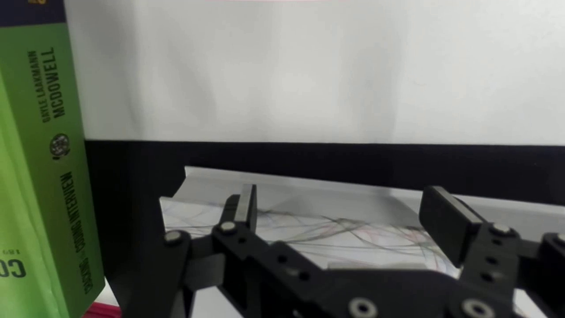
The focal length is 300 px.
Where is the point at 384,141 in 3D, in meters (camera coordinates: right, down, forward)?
(0.062, -0.010, 0.176)

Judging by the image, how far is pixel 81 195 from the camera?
0.214 metres

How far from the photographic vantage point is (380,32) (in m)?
0.151

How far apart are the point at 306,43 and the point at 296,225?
97mm

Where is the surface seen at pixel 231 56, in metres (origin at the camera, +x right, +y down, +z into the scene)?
(-0.026, -0.056, 0.167)

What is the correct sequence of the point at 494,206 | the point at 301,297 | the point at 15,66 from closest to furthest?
the point at 301,297 → the point at 15,66 → the point at 494,206

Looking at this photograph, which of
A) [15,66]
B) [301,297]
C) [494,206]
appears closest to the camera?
[301,297]

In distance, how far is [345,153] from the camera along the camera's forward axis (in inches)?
7.20

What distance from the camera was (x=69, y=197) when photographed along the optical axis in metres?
0.202

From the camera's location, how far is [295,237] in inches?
6.56

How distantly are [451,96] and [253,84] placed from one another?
107 millimetres

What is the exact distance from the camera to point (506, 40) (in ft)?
0.475

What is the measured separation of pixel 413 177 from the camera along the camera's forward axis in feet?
0.602

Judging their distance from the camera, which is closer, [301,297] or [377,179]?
[301,297]

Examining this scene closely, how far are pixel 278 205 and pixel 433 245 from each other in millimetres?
84

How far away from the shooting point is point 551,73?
148 millimetres

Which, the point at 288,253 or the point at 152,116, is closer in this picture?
the point at 288,253

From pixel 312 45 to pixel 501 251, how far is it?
12.1 centimetres

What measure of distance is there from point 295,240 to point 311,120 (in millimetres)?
69

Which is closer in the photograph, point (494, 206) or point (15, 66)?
point (15, 66)

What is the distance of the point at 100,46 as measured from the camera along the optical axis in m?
0.175

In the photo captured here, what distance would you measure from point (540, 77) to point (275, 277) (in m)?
0.164

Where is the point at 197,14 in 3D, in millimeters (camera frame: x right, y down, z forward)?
(-43, -76, 159)
